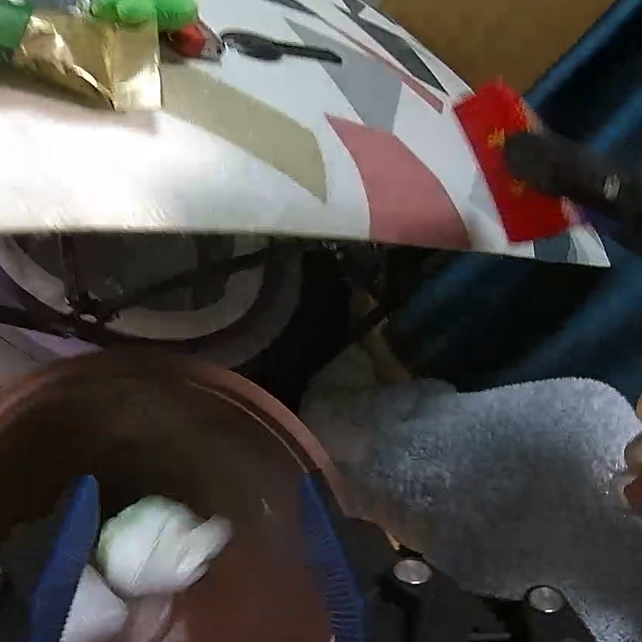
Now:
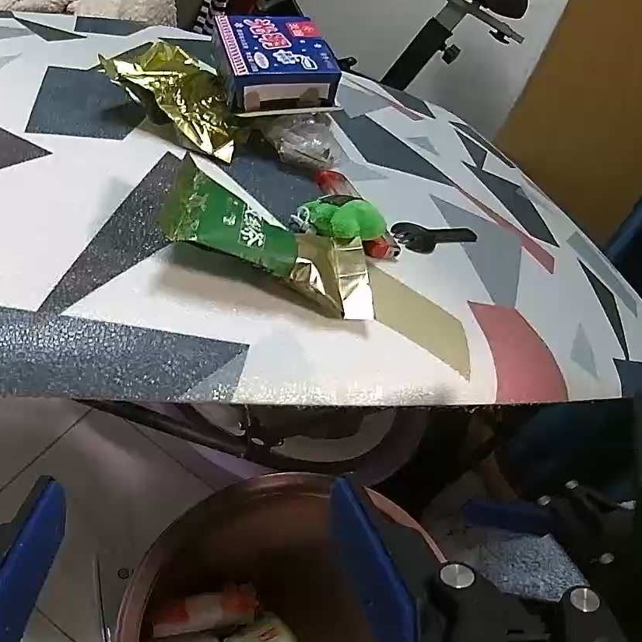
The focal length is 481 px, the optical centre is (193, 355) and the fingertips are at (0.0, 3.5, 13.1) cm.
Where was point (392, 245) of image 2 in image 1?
[213, 42]
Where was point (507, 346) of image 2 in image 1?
[384, 173]
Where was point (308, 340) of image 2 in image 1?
[54, 137]
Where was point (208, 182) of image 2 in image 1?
out of view
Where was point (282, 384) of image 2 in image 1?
[7, 197]
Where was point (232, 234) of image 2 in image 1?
out of view
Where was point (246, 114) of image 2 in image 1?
out of view
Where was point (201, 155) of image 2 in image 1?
out of view
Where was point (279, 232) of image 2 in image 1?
[15, 5]
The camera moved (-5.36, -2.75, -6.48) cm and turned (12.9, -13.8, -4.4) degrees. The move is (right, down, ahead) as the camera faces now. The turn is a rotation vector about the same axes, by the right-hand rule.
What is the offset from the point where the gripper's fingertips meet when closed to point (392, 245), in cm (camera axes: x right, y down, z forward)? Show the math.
In image 1: (213, 42)
Lens distortion: too large to triangulate
Depth by eye ≈ 26.0 cm
Right of the camera ≈ 11.7 cm
Down from the camera ≈ -6.5 cm
From the fingertips = (right, down, depth) − fingertips = (11.7, -6.5, 26.0) − (0.0, 3.5, 13.1) = (11.7, -10.0, 12.9) cm
Between the fingers? no
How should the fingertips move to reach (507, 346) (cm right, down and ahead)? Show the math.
In image 1: (384, 173)
Lens distortion: too large to triangulate
Depth by eye ≈ 24.6 cm
Right of the camera ≈ 19.1 cm
Down from the camera ≈ -0.5 cm
From the fingertips = (right, down, depth) − fingertips = (19.1, -0.5, 24.6) − (0.0, 3.5, 13.1) = (19.1, -4.0, 11.5) cm
Between the fingers? no
